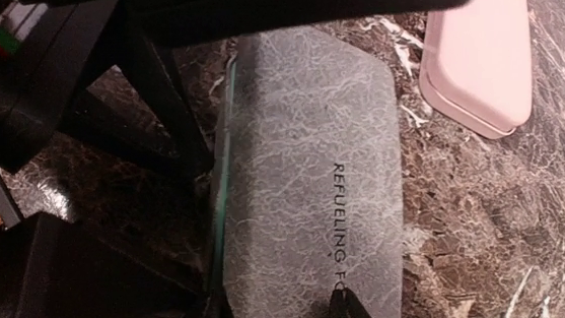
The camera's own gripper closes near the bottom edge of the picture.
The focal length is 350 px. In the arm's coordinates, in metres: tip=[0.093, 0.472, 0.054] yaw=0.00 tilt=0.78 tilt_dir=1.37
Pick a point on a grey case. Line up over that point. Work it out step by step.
Grey case: pixel (313, 226)
Spot straight below the gripper: (274, 306)
Error right in the picture ~ 0.012 m
Error up in the picture ~ 0.024 m
Picture right, in the arm's axes = (cos(yaw), sin(yaw)) = (cos(0.00), sin(0.00)) = (1.000, 0.000)
Picture up, in the arm's axes = (-sin(yaw), cos(yaw)) = (0.000, 1.000)
Move = error right * picture right + error up * picture up = 0.012 * (1.000, 0.000) + 0.024 * (0.000, 1.000) = (0.012, 0.024) m
New position = tip + move = (0.093, 0.472) + (0.012, 0.024) = (0.105, 0.496) m
Length of the move = sqrt(0.012**2 + 0.024**2) = 0.027 m
Lined up before moving (within 0.02 m)? 0.027 >= 0.02, so no
